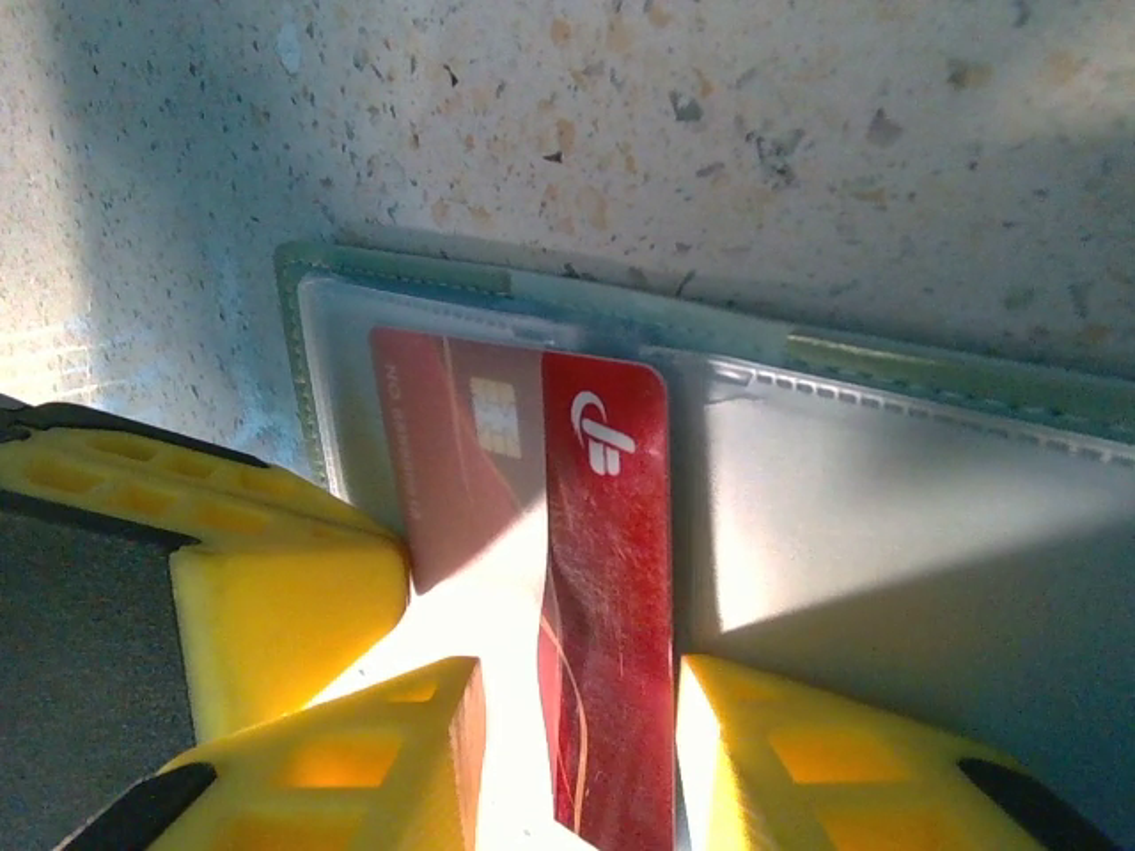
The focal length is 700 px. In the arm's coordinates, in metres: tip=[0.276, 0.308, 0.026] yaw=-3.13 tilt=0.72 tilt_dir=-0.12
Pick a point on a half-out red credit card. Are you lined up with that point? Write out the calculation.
Half-out red credit card: at (603, 515)
Where the gripper would land if lowered straight down: (608, 667)
Offset right in the image ~ -0.001 m
Offset up in the image ~ 0.024 m
Image right, in the arm's axes = (cos(yaw), sin(yaw)) = (cos(-3.13), sin(-3.13)) = (-1.000, -0.012)
Image up, in the arm's axes = (-sin(yaw), cos(yaw)) = (0.012, -1.000)
Move = offset right * image right + offset up * image up = -0.001 * (-1.000, -0.012) + 0.024 * (0.012, -1.000) = (0.001, -0.024) m
Goal = tip + move = (0.276, 0.308) + (0.001, -0.024) = (0.277, 0.284) m
Length of the move = sqrt(0.001**2 + (-0.024)**2) = 0.024 m
Lined up (within 0.02 m)? 0.024 >= 0.02, so no
